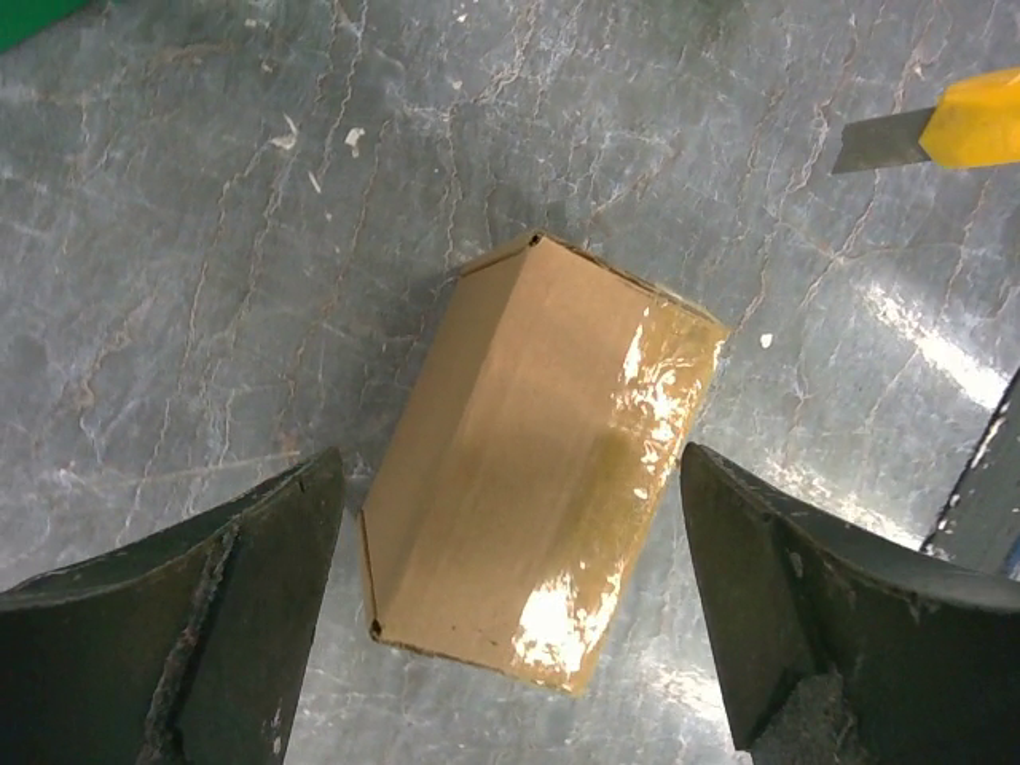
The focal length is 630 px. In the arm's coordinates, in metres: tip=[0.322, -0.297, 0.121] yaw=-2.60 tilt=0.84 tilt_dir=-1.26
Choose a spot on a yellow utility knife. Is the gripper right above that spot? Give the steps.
Yellow utility knife: pixel (972, 131)
Going straight down, the gripper lands at: (502, 460)
Offset right in the image: about 0.082 m
Offset up in the image: about 0.070 m
Image right, in the arm's axes = (cos(yaw), sin(yaw)) = (cos(-2.60), sin(-2.60)) = (-0.857, -0.516)
Image up, in the arm's axes = (-sin(yaw), cos(yaw)) = (0.516, -0.857)
Move = offset right * image right + offset up * image up = 0.082 * (-0.857, -0.516) + 0.070 * (0.516, -0.857) = (-0.034, -0.102) m
Target = tip + move = (0.322, -0.297) + (-0.034, -0.102) = (0.288, -0.399) m
Length of the move = sqrt((-0.034)^2 + (-0.102)^2) = 0.108 m
Lined up (within 0.02 m)? 0.108 >= 0.02, so no
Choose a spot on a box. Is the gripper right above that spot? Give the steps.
Box: pixel (568, 370)
Going straight down, the gripper lands at: (502, 460)
Offset right in the image: about 0.017 m
Offset up in the image: about 0.022 m
Image right, in the arm's axes = (cos(yaw), sin(yaw)) = (cos(-2.60), sin(-2.60)) = (-0.857, -0.516)
Image up, in the arm's axes = (-sin(yaw), cos(yaw)) = (0.516, -0.857)
Move = offset right * image right + offset up * image up = 0.017 * (-0.857, -0.516) + 0.022 * (0.516, -0.857) = (-0.003, -0.028) m
Target = tip + move = (0.322, -0.297) + (-0.003, -0.028) = (0.319, -0.325) m
Length of the move = sqrt((-0.003)^2 + (-0.028)^2) = 0.028 m
Lined up (within 0.02 m)? 0.028 >= 0.02, so no
